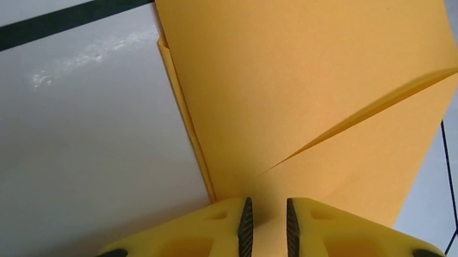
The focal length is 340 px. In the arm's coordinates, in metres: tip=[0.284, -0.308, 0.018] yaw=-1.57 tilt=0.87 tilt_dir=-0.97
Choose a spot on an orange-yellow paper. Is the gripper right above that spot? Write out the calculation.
Orange-yellow paper: at (310, 52)
Spot straight below the gripper: (268, 211)
Error right in the picture: about 0.009 m
Error up in the picture: about 0.044 m
Picture right, in the arm's axes = (cos(yaw), sin(yaw)) = (cos(-1.57), sin(-1.57)) = (0.001, -1.000)
Picture up, in the arm's axes = (-sin(yaw), cos(yaw)) = (1.000, 0.001)
Move = error right * picture right + error up * picture up = 0.009 * (0.001, -1.000) + 0.044 * (1.000, 0.001) = (0.044, -0.009) m
Goal = tip + move = (0.284, -0.308) + (0.044, -0.009) = (0.328, -0.317) m
Length of the move = sqrt(0.044^2 + (-0.009)^2) = 0.045 m
Lined up (within 0.02 m)? 0.045 >= 0.02, so no
